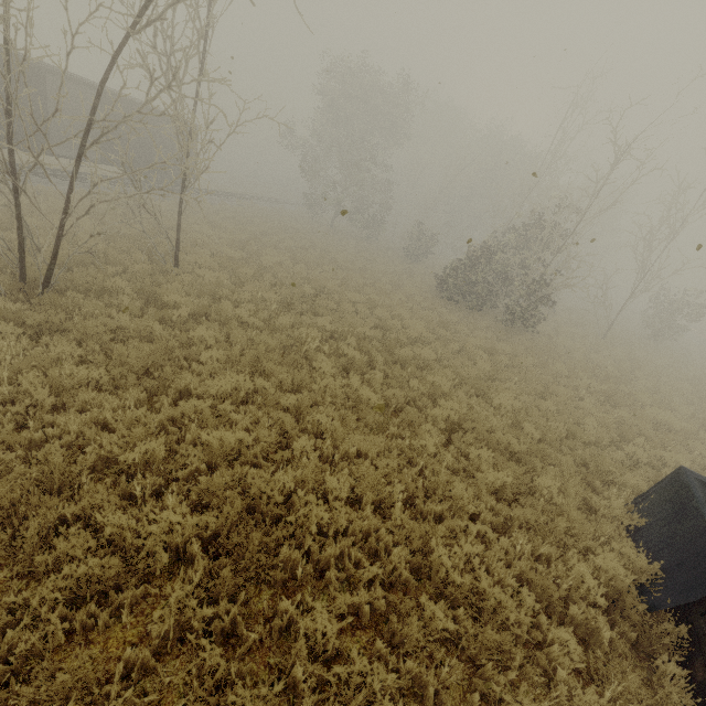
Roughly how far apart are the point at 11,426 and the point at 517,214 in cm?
2156

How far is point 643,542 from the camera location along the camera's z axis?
6.18 m

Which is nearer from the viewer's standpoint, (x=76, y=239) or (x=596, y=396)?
(x=76, y=239)

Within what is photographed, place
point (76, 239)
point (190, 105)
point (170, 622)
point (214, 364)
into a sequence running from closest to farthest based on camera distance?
point (170, 622), point (214, 364), point (76, 239), point (190, 105)

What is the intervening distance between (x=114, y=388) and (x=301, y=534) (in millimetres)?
4451

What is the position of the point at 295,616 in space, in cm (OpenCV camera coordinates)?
(-62, 283, 380)

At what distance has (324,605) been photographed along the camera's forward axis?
12.8 feet

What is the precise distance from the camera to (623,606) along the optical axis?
16.9 ft

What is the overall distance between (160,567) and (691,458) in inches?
527

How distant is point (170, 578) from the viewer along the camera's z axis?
4039 millimetres

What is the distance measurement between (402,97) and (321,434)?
30.4m

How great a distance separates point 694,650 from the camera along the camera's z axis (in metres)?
4.44

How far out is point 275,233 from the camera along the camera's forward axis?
78.9ft

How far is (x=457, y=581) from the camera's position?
14.7ft

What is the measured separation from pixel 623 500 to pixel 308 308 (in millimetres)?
9967

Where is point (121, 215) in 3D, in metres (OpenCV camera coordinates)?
(-10.49, -6.23, 16.02)

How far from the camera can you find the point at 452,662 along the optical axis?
143 inches

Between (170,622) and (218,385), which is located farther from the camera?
(218,385)

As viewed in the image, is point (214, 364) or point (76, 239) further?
point (76, 239)

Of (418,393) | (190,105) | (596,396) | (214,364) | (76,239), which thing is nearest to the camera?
(214,364)

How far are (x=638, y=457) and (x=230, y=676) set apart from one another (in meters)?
10.6
